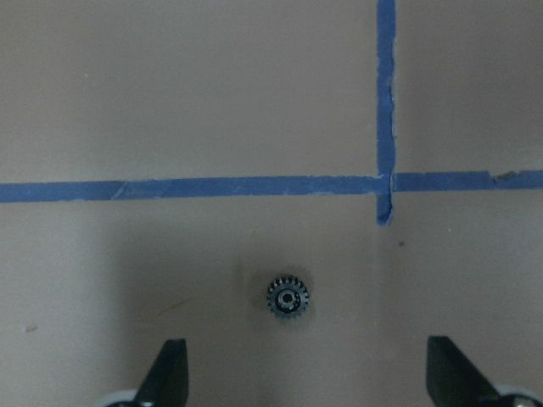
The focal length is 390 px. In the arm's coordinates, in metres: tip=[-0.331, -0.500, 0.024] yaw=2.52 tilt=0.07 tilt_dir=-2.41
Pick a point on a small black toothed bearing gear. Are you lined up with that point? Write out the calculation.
Small black toothed bearing gear: at (287, 292)
Going straight down, the gripper lands at: (296, 309)
Error right in the picture ≈ -0.005 m
Error up in the picture ≈ 0.010 m
Picture right, in the arm's axes = (cos(yaw), sin(yaw)) = (cos(2.52), sin(2.52)) = (-0.813, 0.582)
Picture up, in the arm's axes = (-sin(yaw), cos(yaw)) = (-0.582, -0.813)
Move = error right × picture right + error up × picture up = -0.005 × (-0.813, 0.582) + 0.010 × (-0.582, -0.813) = (-0.002, -0.011) m
New position = tip + move = (-0.331, -0.500) + (-0.002, -0.011) = (-0.333, -0.511) m
Length of the move = √((-0.002)² + (-0.011)²) = 0.011 m
Lined up (within 0.02 m)? 0.011 < 0.02, so yes
